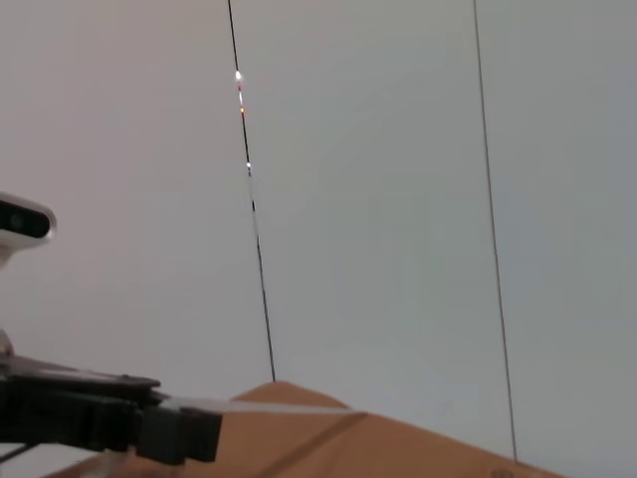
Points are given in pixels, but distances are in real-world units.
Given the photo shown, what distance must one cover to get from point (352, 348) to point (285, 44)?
482 millimetres

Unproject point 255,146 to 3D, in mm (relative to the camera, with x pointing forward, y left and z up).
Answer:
(1029, 119, 160)

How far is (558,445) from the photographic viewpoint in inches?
25.29

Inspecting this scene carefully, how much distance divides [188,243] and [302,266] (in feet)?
0.606

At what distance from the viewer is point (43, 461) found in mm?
813

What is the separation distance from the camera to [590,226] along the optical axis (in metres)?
0.603

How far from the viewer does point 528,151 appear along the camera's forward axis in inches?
25.76

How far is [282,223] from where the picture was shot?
0.993 metres

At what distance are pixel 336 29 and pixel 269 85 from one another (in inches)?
6.67

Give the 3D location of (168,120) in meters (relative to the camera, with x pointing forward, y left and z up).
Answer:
(0.955, 0.247, 0.188)

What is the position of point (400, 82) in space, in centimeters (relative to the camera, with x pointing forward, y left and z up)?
(78.3, -9.8, 20.5)

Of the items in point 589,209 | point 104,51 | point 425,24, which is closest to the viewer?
point 589,209

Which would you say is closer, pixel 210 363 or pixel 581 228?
pixel 581 228

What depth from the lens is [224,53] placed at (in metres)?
1.019

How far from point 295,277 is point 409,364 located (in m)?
0.262

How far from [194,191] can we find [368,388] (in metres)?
0.414

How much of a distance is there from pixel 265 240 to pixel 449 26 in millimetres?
472

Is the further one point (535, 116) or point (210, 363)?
point (210, 363)

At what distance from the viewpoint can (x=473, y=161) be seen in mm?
706

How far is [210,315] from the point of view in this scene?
3.214 ft

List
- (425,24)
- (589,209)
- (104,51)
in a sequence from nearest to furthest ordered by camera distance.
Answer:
1. (589,209)
2. (425,24)
3. (104,51)

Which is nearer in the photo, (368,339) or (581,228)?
(581,228)

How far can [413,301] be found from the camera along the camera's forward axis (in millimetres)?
789
